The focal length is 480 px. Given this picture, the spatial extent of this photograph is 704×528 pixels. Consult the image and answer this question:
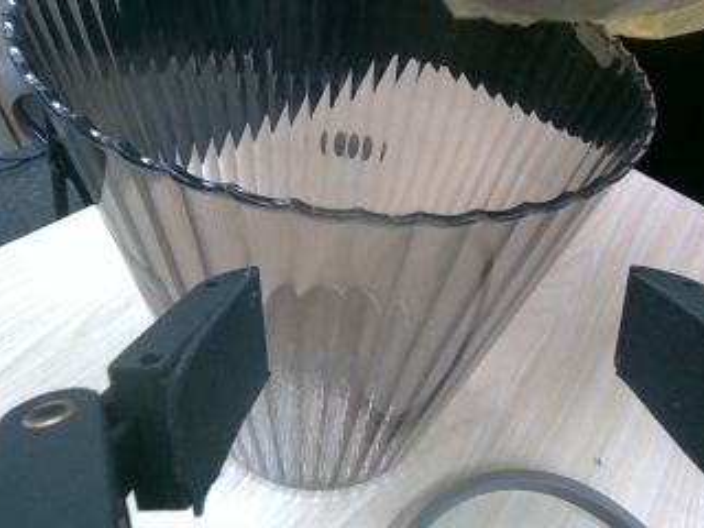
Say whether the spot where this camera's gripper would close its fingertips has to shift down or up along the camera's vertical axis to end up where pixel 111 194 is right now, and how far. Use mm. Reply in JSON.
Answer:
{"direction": "up", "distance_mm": 25}

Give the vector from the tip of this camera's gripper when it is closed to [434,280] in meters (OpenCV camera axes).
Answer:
(0.001, -0.003, 0.005)

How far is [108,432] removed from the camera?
6.2 centimetres

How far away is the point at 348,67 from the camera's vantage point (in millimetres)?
236

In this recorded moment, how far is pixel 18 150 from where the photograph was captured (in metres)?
1.420

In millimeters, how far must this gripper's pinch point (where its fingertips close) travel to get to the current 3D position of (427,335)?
35

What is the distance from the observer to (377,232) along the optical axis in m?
0.099

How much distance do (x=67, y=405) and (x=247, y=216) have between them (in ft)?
0.157

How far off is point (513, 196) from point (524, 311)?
0.234 metres

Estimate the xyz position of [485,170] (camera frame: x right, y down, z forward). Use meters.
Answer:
(0.062, -0.043, 0.215)

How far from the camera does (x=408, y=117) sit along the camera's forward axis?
0.237m

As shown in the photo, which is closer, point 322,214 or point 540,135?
point 322,214

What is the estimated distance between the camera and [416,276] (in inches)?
4.53

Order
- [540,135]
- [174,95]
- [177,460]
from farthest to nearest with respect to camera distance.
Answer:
1. [174,95]
2. [540,135]
3. [177,460]

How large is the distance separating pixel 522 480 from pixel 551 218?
0.252 meters

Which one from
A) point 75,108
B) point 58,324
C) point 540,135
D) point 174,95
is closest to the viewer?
point 75,108

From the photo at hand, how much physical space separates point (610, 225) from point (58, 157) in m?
0.769

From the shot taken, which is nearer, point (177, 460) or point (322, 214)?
point (177, 460)

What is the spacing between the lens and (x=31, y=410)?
66mm

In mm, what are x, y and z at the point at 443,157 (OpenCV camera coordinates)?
(45, -53, 232)

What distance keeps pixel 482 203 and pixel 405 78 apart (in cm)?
7.3

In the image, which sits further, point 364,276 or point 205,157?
point 205,157

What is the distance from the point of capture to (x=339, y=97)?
0.243 metres

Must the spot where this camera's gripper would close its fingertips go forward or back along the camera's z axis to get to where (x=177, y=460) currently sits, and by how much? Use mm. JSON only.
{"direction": "back", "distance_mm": 43}

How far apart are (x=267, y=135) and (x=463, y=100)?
3.92 inches

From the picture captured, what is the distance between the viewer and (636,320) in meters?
0.088

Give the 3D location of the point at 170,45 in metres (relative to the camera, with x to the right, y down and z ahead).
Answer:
(-0.074, -0.091, 0.204)
